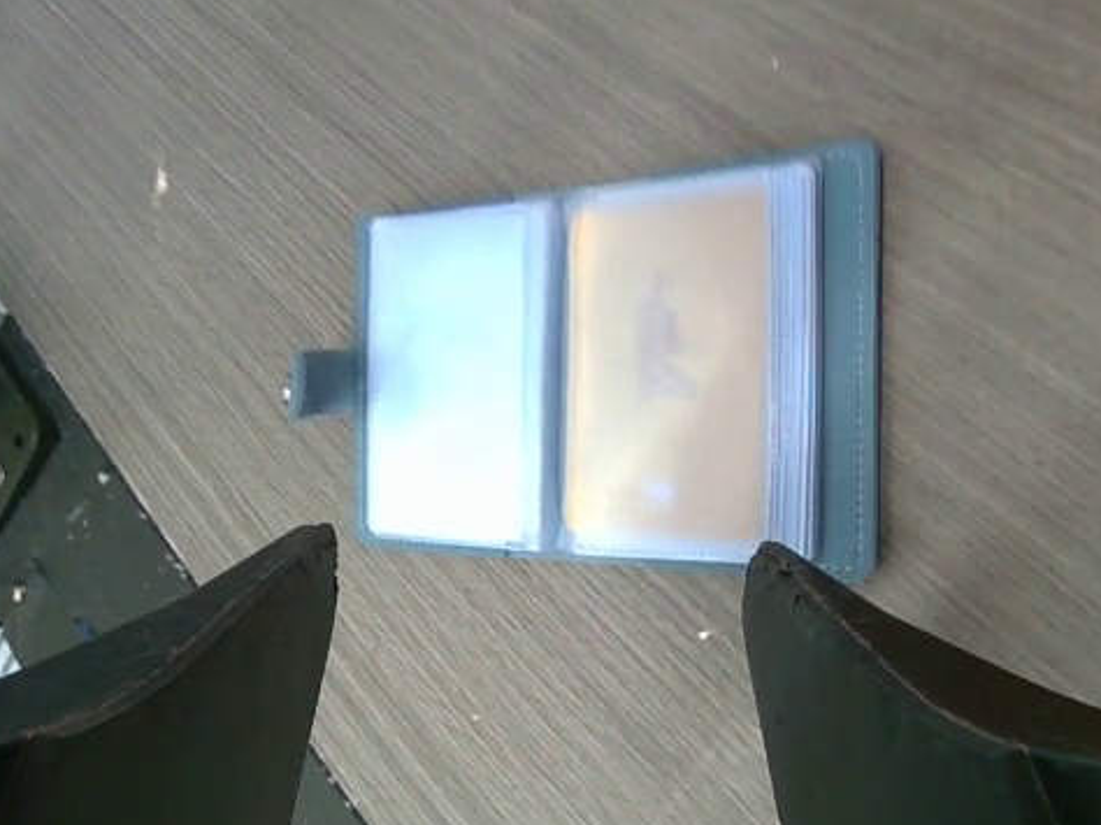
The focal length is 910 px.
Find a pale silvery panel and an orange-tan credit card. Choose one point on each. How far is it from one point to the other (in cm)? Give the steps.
Pale silvery panel: at (456, 377), depth: about 25.8 cm
Orange-tan credit card: at (670, 366), depth: about 22.9 cm
Gap across the image: about 5.7 cm
Depth gap = 25.8 - 22.9 = 2.9 cm
Distance = sqrt(gap across the image^2 + depth gap^2) = sqrt(5.7^2 + 2.9^2) = 6.4 cm
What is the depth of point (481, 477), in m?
0.26
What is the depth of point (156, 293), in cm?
34.9
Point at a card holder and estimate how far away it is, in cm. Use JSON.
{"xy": [595, 382], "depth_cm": 24.0}
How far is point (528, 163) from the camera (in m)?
0.26
